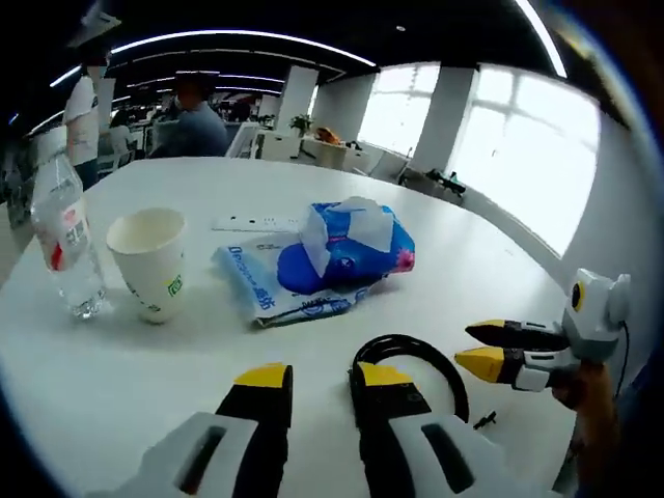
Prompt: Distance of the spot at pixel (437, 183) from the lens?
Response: 1.94m.

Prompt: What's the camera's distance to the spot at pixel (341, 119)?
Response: 4.30m.

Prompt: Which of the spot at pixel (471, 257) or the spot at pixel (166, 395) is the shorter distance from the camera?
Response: The spot at pixel (166, 395).

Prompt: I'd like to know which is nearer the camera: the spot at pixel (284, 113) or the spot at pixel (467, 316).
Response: The spot at pixel (467, 316).

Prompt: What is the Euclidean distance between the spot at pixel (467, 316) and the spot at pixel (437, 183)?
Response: 2.09m.

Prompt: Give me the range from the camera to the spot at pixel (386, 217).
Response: 0.26m.

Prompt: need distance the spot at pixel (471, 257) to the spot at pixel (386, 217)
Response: 0.40m.

